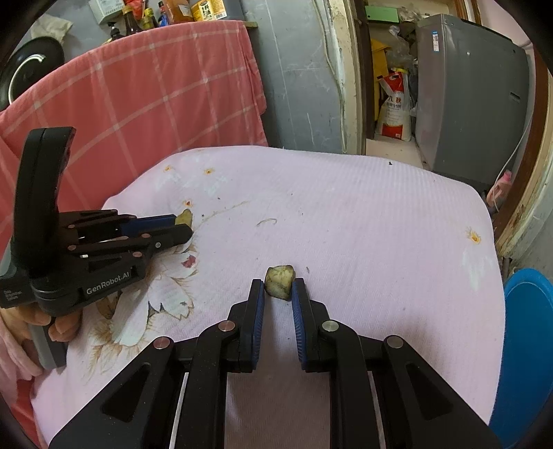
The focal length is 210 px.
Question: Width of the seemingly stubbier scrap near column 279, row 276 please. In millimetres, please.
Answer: Roughly 16 mm.

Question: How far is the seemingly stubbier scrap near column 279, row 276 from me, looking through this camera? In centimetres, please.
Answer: Roughly 11.5 cm.

